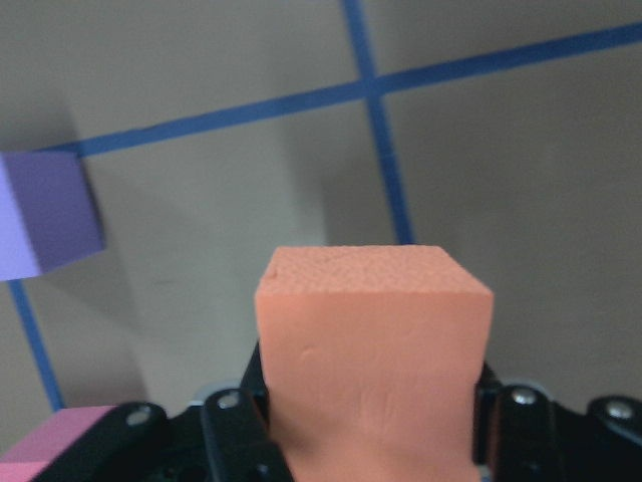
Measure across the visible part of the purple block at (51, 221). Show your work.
Actual span: about 6.4 cm
Edges: (51, 153), (51, 269)
Span in pixels = 269 - 153 = 116 px
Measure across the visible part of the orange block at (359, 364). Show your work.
Actual span: about 5.6 cm
Edges: (263, 364), (482, 364)
Span in pixels = 482 - 263 = 219 px
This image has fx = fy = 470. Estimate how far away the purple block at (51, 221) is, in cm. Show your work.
Depth = focal length * actual span / span in pixels = 470 * 6.4 / 116 = 25.9 cm
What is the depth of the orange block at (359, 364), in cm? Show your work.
Depth = focal length * actual span / span in pixels = 470 * 5.6 / 219 = 12.0 cm
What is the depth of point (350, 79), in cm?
24.9
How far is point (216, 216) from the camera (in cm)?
26.7
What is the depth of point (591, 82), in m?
0.237
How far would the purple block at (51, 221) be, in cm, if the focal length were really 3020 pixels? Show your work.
Depth = focal length * actual span / span in pixels = 3020 * 6.4 / 116 = 166.6 cm
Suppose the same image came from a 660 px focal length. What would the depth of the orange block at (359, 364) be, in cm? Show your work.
Depth = focal length * actual span / span in pixels = 660 * 5.6 / 219 = 16.9 cm
